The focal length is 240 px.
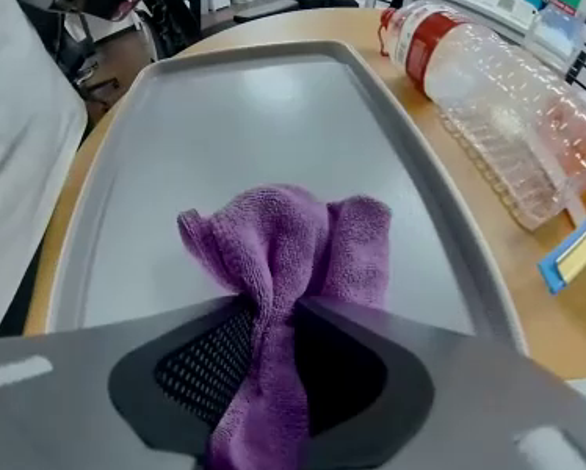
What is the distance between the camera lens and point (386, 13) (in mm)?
231

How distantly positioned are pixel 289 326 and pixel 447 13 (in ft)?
1.011

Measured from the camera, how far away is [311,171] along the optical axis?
0.540ft

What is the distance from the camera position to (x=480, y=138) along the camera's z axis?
17.5 cm

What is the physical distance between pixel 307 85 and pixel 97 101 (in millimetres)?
2098

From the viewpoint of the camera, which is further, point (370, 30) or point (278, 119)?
point (370, 30)

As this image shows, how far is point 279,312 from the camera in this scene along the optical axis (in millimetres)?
108

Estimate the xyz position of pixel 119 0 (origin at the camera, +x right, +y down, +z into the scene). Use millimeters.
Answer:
(-185, -236, 132)

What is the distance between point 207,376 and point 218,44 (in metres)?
0.420

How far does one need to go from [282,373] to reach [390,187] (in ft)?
0.436

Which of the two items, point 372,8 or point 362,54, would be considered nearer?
point 362,54

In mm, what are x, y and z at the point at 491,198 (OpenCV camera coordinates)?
(173, -24, 172)

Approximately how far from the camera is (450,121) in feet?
0.670

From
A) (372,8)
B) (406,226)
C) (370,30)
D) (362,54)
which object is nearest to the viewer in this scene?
(406,226)

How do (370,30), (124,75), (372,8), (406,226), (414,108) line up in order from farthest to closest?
1. (124,75)
2. (372,8)
3. (370,30)
4. (414,108)
5. (406,226)

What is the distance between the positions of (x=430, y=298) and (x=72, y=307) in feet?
0.716

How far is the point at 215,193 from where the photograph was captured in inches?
6.18

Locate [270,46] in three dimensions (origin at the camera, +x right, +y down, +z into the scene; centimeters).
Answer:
(-2.5, -22.4, 22.3)

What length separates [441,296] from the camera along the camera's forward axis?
0.129 m

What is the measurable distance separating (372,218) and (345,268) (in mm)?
28

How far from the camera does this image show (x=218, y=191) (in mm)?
157

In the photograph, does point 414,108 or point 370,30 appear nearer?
point 414,108

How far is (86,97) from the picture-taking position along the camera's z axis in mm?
1273
